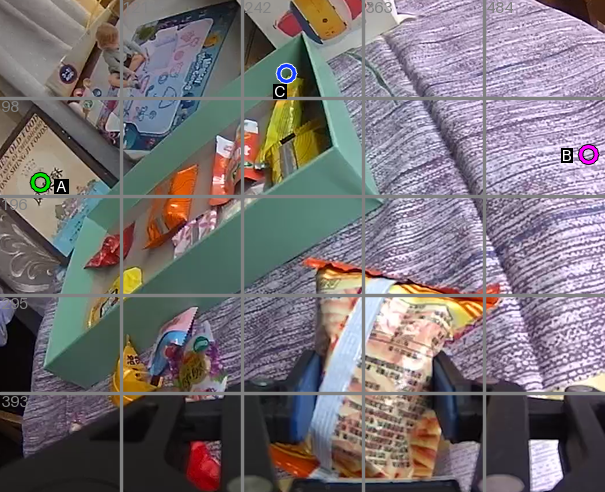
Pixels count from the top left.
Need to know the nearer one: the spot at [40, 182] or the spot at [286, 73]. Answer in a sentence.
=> Of the spot at [40, 182] and the spot at [286, 73], the camera is closer to the spot at [286, 73].
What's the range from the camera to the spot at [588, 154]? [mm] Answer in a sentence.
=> The distance from the camera to the spot at [588, 154] is 208 mm.
